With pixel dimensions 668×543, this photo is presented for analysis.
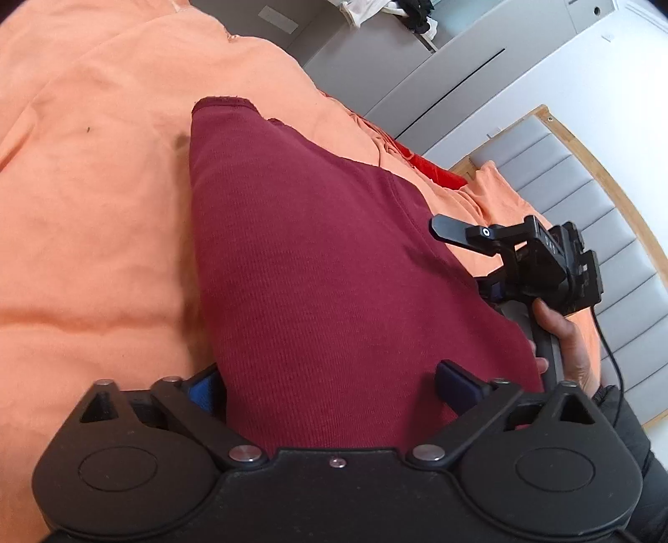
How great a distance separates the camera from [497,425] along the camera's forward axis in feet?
0.229

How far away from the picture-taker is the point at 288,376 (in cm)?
9.9

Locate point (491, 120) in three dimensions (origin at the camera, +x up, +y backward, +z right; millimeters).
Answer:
(1038, -1591, 982)

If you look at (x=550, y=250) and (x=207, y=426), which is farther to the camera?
(x=550, y=250)

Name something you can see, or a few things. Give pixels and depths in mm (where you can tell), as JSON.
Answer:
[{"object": "grey padded headboard", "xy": [585, 217], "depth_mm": 942}, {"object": "dark red ribbed garment", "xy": [317, 259]}, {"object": "orange bed sheet", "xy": [92, 201]}, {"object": "bright red cloth", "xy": [439, 171], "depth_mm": 1240}]

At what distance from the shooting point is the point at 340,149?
29.0 cm

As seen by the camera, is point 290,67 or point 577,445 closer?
point 577,445

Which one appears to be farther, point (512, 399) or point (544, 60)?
point (544, 60)

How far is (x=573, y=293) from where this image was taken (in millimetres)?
210

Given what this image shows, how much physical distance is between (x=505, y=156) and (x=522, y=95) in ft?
2.352

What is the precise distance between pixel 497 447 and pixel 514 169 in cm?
149.3

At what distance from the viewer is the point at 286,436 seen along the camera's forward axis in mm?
90

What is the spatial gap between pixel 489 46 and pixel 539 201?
3.371ft

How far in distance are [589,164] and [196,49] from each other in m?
1.490

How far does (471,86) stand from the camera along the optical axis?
1490mm

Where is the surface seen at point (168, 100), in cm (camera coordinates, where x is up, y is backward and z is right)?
(12.6, -16.1, -11.4)

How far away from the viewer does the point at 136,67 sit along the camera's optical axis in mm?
147

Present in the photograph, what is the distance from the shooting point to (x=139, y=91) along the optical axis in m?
0.144
